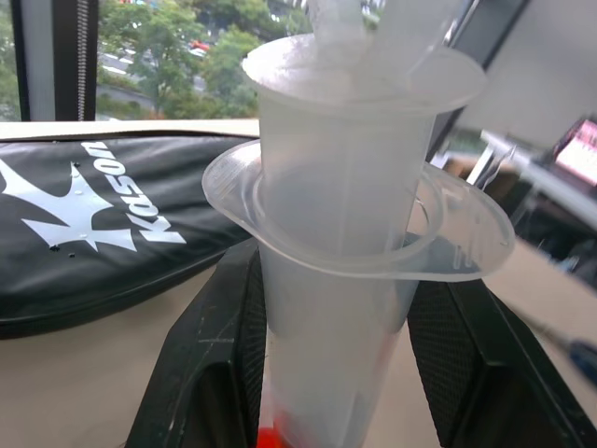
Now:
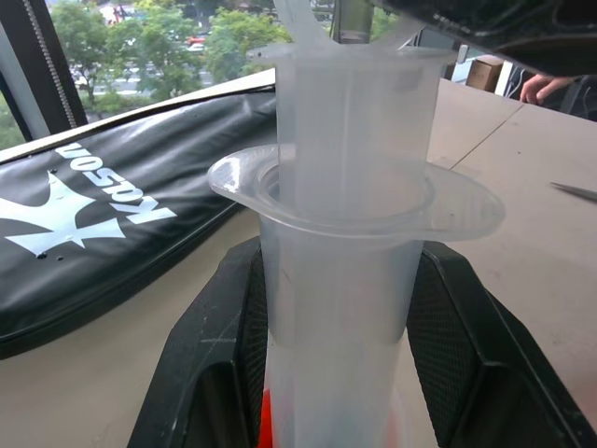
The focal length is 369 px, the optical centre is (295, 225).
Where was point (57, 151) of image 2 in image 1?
[83, 145]
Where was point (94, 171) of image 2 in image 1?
[116, 176]
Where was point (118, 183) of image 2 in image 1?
[137, 195]
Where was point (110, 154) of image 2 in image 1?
[133, 164]
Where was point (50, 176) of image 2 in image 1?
[73, 169]
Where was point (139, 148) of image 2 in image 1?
[159, 165]
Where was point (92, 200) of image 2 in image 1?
[110, 205]
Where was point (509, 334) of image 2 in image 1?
on the gripper
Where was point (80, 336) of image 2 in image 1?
[77, 336]
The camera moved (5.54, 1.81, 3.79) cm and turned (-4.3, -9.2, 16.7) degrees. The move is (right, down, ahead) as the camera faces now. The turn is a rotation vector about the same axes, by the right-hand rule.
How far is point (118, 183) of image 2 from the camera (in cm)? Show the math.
In image 1: (137, 195)
Lens distortion: small
Without the rotation = (137, 195) rotated by (4.3, 9.2, -16.7) degrees = (196, 206)
Disparity in x = 196 - 118 = 78 px
Pixels from centre = 196 - 295 = -99 px
Depth = (focal length * move right - pixels from centre * move ahead) / disparity = (369 * 5.54 - (-99) * 3.79) / 78 = (2044.26 - (-375.21)) / 78 = 2419.47 / 78 = 31.0 cm
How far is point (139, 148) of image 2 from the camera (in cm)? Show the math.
In image 1: (159, 165)
Lens distortion: small
Without the rotation = (159, 165) rotated by (4.3, 9.2, -16.7) degrees = (206, 172)
Disparity in x = 206 - 139 = 67 px
Pixels from centre = 206 - 295 = -89 px
Depth = (focal length * move right - pixels from centre * move ahead) / disparity = (369 * 5.54 - (-89) * 3.79) / 67 = (2044.26 - (-337.31)) / 67 = 2381.57 / 67 = 35.5 cm
